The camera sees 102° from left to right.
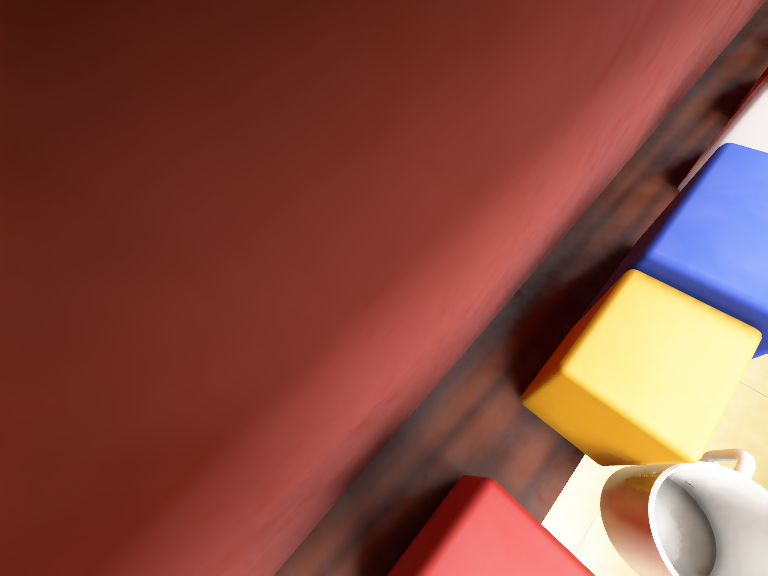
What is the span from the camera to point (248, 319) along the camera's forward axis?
0.095 metres

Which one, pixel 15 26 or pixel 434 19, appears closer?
pixel 15 26

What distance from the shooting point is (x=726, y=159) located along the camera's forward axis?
335 millimetres

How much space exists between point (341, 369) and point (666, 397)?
265 mm

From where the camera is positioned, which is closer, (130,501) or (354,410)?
(130,501)

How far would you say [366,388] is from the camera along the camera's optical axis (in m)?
0.217

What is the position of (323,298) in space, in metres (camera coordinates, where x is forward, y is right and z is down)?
(0.118, -0.023, 0.004)

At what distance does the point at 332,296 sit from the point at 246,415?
0.194 ft

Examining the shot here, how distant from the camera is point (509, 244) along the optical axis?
0.925 feet

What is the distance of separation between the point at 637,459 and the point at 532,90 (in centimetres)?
32.6

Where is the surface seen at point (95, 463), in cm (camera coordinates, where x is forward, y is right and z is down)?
(8.4, -7.7, 4.7)

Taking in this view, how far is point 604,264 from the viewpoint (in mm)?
490

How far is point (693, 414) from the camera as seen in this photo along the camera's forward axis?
0.242m

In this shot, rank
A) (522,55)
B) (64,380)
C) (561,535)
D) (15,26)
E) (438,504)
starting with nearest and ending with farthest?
(15,26), (64,380), (522,55), (438,504), (561,535)

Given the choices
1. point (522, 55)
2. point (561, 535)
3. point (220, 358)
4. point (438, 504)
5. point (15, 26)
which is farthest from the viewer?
point (561, 535)

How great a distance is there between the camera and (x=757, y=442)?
3.742 feet

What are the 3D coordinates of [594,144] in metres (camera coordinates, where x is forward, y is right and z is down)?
(0.303, 0.204, -0.139)

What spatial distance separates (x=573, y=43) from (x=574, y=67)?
2.0 cm

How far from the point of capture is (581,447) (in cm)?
35.9

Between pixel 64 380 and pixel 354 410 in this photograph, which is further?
pixel 354 410

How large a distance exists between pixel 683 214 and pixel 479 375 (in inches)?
11.11

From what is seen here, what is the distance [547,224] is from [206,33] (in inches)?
14.90

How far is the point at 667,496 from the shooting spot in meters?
0.337
